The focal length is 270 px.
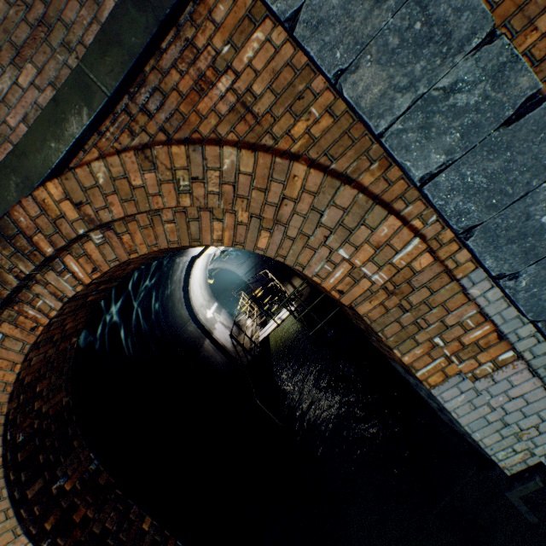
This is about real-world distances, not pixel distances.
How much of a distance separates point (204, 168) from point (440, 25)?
1460 mm

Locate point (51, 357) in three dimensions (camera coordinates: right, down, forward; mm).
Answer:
(-2064, 783, 2545)

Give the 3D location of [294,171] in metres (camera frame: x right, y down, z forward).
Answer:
(0.14, -0.64, 1.74)

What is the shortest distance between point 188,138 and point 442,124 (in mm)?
1571

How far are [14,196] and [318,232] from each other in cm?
217

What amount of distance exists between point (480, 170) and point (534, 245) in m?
0.55

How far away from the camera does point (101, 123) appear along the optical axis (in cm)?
192

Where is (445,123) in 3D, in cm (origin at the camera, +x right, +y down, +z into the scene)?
(93, -81, 147)

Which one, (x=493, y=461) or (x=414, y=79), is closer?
(x=414, y=79)

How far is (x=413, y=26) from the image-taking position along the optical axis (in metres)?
1.37

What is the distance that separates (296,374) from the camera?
8.02 metres

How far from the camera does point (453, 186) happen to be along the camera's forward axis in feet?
5.15

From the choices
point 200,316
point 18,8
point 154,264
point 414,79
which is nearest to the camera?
point 414,79

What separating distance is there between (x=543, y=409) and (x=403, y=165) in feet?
6.70

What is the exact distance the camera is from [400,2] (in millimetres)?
1346

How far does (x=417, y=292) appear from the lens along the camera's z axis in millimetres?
1876

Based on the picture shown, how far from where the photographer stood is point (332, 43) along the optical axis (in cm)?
146

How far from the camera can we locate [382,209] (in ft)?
5.63

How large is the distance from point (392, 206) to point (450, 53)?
81cm

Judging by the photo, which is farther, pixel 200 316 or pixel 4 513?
pixel 200 316

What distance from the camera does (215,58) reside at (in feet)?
5.78

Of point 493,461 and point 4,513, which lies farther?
point 493,461

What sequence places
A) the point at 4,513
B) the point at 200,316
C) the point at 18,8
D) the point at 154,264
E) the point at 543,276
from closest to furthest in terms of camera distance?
1. the point at 543,276
2. the point at 18,8
3. the point at 4,513
4. the point at 154,264
5. the point at 200,316
